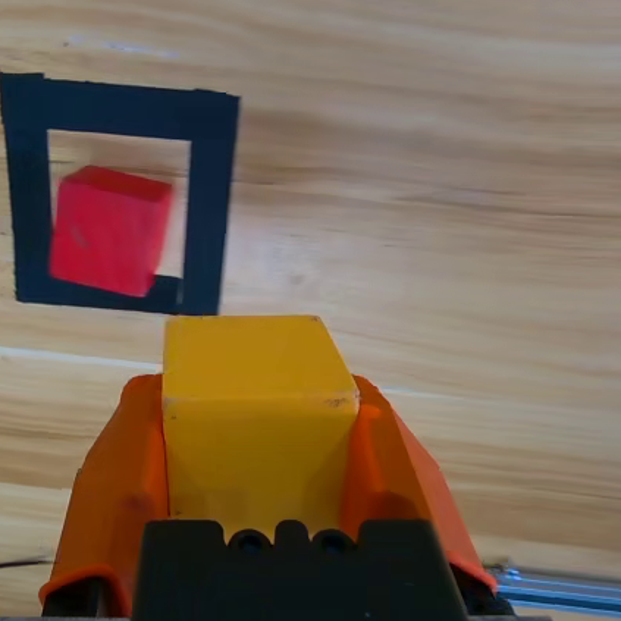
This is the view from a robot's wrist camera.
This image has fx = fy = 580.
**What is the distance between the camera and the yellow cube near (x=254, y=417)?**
Close to 11.9 centimetres.

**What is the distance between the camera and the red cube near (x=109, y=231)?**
Close to 22.5 centimetres.

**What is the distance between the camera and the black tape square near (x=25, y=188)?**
Close to 26.1 centimetres.

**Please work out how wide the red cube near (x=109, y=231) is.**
Close to 4.3 centimetres.

